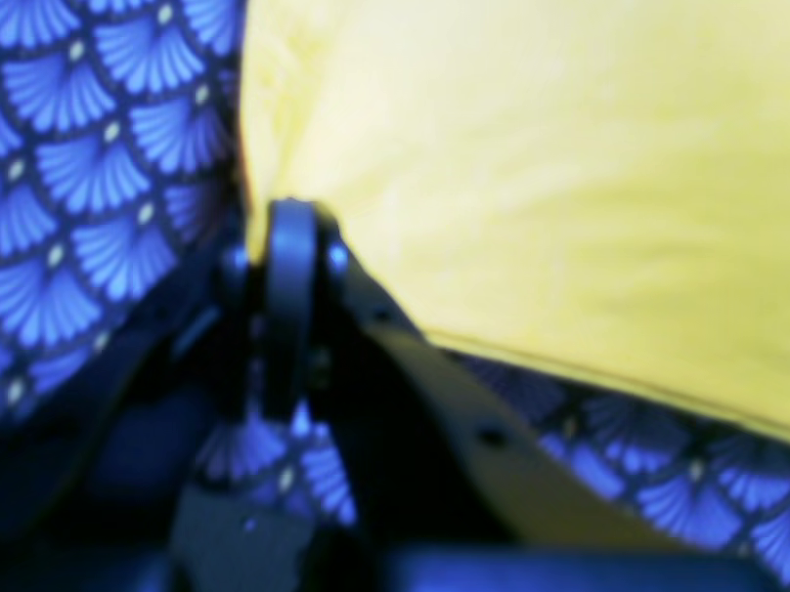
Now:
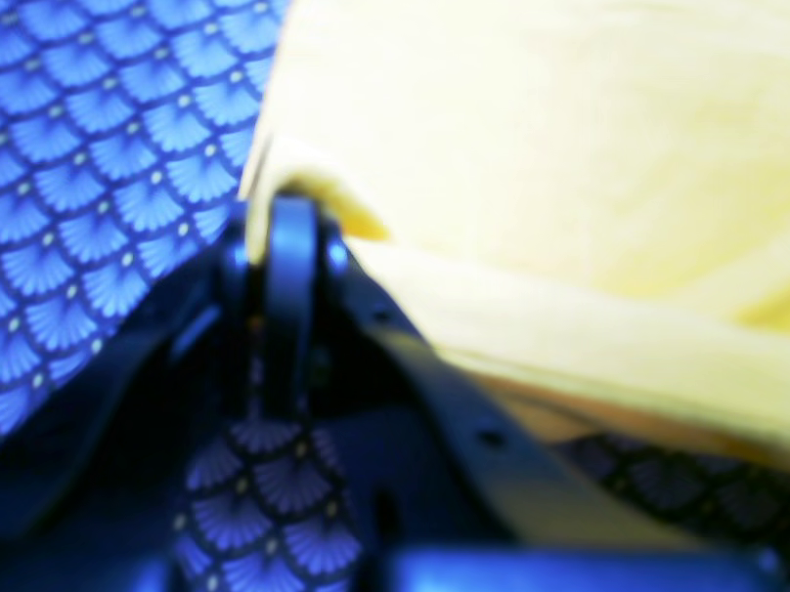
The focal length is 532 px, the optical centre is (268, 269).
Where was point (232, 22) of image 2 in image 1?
out of view
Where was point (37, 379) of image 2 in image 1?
out of view
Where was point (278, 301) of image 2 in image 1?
moved
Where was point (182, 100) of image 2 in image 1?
out of view
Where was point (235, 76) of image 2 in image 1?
out of view
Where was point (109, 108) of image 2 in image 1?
out of view
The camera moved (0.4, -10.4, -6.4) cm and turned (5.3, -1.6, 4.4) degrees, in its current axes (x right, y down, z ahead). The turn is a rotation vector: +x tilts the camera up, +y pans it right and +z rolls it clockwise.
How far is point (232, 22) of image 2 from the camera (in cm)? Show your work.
In image 1: out of view, so can't triangulate
Estimated depth: about 26.1 cm
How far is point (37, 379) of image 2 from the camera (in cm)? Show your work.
In image 1: out of view, so can't triangulate
Estimated depth: about 22.5 cm
